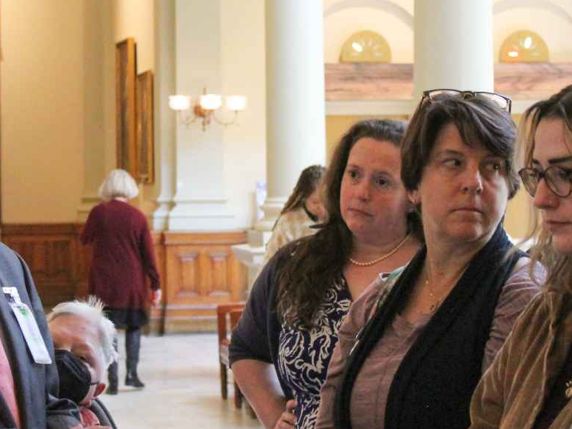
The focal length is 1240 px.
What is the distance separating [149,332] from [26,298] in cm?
1191

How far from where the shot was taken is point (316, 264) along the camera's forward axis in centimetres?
329

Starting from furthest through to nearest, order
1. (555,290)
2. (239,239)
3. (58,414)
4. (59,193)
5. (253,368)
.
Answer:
1. (59,193)
2. (239,239)
3. (253,368)
4. (58,414)
5. (555,290)

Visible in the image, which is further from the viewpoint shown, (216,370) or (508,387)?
(216,370)

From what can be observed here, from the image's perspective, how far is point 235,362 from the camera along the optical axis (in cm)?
361

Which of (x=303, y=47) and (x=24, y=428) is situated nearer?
(x=24, y=428)

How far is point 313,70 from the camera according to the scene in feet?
38.2

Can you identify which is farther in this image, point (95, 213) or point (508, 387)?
point (95, 213)

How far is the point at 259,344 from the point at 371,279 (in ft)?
1.55

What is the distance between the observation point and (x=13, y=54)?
58.7 feet

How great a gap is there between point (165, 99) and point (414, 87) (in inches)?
306

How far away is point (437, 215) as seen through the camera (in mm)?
2620

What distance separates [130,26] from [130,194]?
19.9ft

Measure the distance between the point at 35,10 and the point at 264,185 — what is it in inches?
208

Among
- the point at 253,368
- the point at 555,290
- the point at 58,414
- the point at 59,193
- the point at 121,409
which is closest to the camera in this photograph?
the point at 555,290

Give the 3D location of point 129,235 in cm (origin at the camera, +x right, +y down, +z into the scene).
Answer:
(-135, 18, 1064)

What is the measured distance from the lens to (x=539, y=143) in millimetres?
2044

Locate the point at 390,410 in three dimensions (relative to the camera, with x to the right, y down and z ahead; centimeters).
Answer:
(20, 38, 244)

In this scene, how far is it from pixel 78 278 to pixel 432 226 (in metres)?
15.8

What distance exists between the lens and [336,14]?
1577 centimetres

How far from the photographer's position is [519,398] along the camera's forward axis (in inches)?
78.1

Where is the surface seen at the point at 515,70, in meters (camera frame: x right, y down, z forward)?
(2.94, -1.86, 16.02)

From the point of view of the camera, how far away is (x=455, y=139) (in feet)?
8.70
